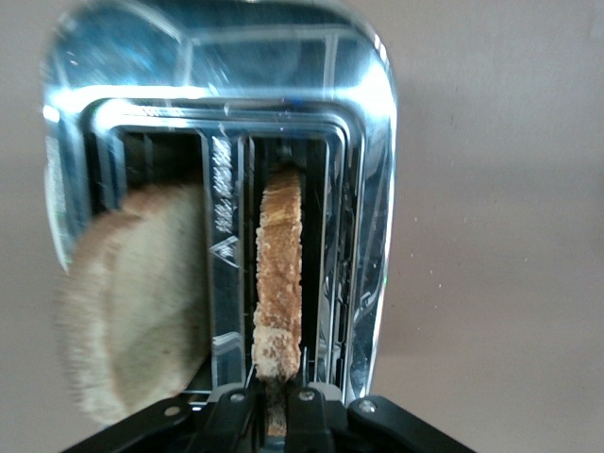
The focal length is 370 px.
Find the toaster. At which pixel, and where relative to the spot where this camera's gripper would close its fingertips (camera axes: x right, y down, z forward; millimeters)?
(373, 188), offset (40, -80, -7)

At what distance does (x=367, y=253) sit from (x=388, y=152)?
4.5 centimetres

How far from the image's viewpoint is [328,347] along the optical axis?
0.182 meters

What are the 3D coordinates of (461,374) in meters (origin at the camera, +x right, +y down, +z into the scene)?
(0.172, 0.158, 0.401)

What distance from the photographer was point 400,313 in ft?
1.245

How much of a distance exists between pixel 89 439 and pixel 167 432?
2.0 centimetres

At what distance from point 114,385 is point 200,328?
0.178ft

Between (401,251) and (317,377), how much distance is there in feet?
0.659

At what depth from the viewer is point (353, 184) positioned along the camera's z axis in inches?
6.18

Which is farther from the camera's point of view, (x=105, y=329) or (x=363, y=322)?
(x=363, y=322)

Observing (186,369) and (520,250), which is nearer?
(186,369)

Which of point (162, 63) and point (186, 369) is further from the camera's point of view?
point (186, 369)

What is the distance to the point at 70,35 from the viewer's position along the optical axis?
13.9cm

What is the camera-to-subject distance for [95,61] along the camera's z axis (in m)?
0.141

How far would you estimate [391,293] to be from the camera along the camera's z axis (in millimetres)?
373

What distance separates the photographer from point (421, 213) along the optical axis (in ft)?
1.144

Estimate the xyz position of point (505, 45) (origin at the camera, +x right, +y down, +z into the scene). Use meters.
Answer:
(0.170, -0.157, 0.307)

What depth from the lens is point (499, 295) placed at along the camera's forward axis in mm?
373
